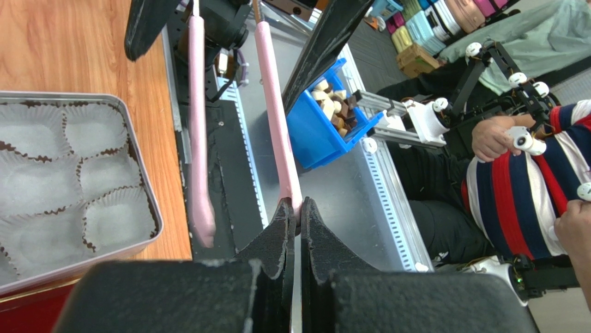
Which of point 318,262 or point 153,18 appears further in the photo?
point 153,18

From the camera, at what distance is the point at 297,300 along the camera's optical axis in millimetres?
80

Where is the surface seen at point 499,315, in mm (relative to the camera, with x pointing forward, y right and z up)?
(30, 20, -15)

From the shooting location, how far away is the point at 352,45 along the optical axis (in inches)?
117.64

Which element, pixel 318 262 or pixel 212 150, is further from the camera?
pixel 212 150

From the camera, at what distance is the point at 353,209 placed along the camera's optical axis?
2.086 feet

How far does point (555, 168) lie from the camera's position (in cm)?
77.5

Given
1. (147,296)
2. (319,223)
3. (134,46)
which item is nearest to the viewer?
(147,296)

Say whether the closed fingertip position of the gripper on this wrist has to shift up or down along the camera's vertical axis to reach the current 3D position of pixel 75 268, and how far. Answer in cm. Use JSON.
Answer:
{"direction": "down", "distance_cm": 7.4}

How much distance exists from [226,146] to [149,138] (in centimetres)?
11.7

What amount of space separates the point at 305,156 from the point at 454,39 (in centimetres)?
376.1

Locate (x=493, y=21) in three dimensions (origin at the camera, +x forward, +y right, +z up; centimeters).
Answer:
(312.7, 204.2, 155.8)

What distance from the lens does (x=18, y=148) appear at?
29.8cm

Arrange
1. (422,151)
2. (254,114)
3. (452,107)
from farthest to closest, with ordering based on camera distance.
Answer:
(422,151)
(452,107)
(254,114)

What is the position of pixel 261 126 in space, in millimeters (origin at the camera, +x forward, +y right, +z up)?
(562, -72, 81)

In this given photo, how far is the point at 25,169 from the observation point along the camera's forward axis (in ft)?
0.998

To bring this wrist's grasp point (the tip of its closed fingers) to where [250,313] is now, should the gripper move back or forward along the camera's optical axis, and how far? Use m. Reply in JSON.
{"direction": "back", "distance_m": 0.117}

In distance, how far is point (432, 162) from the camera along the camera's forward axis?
1.061 meters

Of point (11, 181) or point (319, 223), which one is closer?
point (319, 223)

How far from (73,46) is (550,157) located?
41.35 inches

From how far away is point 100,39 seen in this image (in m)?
0.431

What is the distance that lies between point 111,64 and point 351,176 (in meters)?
0.492

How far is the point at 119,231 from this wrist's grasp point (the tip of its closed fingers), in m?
0.278

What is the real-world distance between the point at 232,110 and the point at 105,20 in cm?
22.8

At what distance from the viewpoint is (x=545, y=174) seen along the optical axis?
793 millimetres

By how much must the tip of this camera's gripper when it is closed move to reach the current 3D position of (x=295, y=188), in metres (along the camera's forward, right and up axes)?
(-0.017, -0.001, 0.011)

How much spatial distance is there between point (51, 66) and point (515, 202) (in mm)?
1051
